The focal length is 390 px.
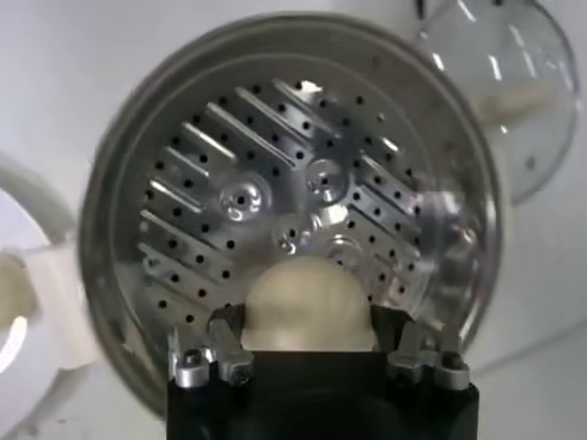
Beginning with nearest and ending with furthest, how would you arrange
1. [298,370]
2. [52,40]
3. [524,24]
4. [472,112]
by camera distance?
[298,370] → [472,112] → [52,40] → [524,24]

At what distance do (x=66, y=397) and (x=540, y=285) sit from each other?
650mm

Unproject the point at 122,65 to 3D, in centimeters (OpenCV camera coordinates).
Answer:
(-17.8, -16.1, 40.4)

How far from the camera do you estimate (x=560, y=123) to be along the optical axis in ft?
1.82

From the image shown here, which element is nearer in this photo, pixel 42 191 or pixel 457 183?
pixel 457 183

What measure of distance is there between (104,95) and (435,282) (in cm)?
37.2

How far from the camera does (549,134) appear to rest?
552 mm

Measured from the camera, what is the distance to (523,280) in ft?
1.89

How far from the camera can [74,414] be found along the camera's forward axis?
0.43 meters

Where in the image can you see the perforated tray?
[274,203]

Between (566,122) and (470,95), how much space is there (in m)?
0.17

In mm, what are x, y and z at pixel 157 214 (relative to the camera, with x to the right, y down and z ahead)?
(-101, -4, 289)

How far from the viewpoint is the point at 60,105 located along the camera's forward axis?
39.3cm

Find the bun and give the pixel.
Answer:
(306, 307)

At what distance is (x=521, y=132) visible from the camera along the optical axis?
540 millimetres

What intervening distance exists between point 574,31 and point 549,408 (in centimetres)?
50.4

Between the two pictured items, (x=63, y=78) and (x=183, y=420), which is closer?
(x=183, y=420)

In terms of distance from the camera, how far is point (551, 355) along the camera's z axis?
573 millimetres

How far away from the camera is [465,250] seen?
31.3cm
